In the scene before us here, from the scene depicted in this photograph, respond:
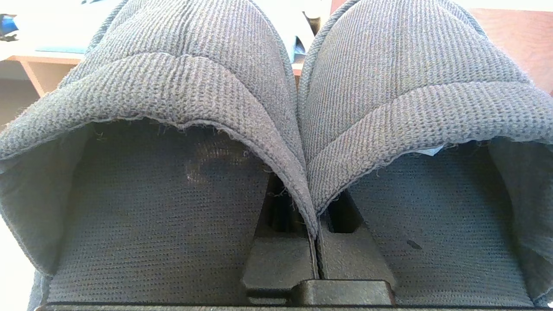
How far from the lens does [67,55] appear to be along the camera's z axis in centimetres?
71.0

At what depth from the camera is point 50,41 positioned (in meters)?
0.737

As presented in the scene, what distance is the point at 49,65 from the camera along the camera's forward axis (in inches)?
30.57

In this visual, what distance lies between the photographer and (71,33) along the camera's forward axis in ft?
2.393

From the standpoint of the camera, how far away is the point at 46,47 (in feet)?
2.375
